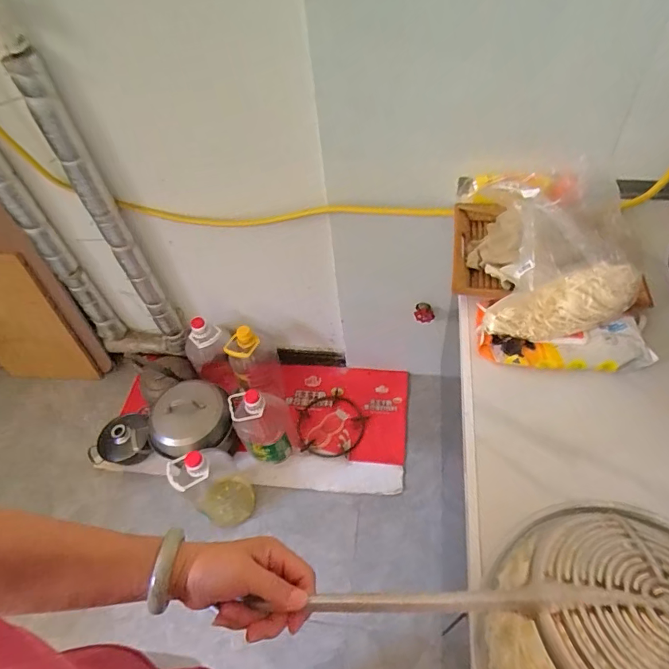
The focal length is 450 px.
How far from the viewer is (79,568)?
0.367 metres

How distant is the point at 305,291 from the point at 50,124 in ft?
2.419

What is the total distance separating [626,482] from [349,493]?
2.773 feet

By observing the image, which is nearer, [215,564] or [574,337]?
[215,564]

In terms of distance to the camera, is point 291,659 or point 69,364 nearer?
point 291,659

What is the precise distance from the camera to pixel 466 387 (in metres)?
0.699

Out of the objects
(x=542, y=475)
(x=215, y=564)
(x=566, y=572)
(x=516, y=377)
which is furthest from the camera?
(x=516, y=377)

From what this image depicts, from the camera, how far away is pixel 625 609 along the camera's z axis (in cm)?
29.1

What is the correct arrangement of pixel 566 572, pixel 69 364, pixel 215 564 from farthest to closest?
pixel 69 364, pixel 215 564, pixel 566 572

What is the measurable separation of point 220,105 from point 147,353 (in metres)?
0.943

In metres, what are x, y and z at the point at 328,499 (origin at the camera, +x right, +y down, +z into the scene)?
(-0.018, 0.484, 1.318)

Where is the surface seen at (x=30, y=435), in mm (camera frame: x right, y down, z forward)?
(-1072, 355, 1581)

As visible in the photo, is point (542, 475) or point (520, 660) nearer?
point (520, 660)

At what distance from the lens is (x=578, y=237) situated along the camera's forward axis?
0.663 meters

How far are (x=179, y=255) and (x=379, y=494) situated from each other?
914 mm

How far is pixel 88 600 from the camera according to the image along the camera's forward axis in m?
0.375

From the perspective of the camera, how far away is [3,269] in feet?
4.451

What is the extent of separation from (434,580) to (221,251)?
1039mm

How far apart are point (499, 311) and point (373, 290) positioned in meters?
0.625

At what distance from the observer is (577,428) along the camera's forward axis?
64.0 centimetres

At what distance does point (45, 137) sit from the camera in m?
1.034

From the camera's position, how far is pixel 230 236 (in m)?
1.207

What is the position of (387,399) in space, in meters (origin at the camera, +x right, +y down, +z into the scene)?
(0.175, 0.214, 1.477)
